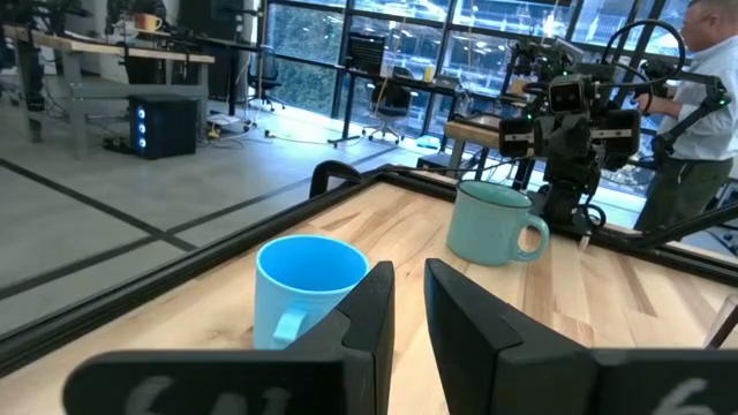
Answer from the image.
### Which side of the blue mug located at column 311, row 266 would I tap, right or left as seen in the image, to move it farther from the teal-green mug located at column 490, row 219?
Right

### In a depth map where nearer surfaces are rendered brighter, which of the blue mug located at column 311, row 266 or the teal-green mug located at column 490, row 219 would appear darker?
The teal-green mug

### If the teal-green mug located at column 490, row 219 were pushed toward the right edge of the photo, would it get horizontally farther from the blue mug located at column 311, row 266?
Yes

